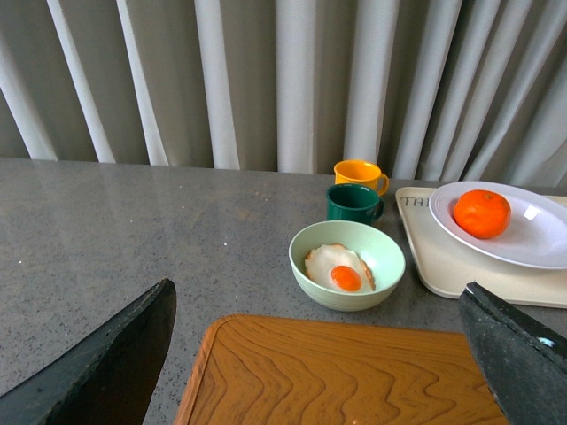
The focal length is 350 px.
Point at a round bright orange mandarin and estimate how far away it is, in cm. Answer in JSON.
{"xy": [483, 212], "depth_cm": 48.4}
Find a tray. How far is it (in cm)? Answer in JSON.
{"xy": [447, 265], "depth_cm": 47.2}
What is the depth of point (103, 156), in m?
0.726
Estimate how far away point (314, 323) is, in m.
0.372
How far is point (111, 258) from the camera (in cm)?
47.7
